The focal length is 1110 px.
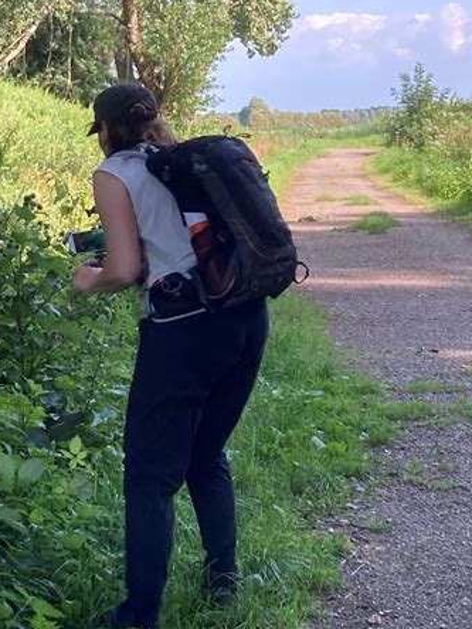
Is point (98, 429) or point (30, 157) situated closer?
point (98, 429)

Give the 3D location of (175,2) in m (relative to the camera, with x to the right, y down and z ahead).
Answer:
(-1.56, -8.02, 28.44)

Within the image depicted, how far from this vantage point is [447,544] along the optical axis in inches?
198

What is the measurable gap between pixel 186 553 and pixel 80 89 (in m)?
28.4

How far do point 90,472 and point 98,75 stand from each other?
95.8ft

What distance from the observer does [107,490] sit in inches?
194

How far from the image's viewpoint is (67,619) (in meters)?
3.77

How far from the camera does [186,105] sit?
3236 cm

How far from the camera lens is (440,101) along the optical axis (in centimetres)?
4253

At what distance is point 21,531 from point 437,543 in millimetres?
2084

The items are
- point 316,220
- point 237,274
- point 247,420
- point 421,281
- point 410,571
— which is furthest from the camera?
point 316,220

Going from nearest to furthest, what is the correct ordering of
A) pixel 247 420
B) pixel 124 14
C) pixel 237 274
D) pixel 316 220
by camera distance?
pixel 237 274 < pixel 247 420 < pixel 316 220 < pixel 124 14

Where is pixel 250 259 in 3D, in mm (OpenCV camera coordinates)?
(44, -170, 3460)

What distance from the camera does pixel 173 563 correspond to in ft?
14.2

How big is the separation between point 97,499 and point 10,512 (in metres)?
1.36

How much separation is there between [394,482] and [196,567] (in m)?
1.91

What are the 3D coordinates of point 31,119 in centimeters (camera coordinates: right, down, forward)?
(-344, -328, 1866)

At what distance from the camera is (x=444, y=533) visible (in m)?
5.18

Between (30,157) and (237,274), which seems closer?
(237,274)

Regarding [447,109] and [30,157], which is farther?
[447,109]

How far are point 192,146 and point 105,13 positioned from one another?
2936 centimetres

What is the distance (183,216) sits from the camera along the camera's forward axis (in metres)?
3.57

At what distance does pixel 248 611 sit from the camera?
4.08 meters
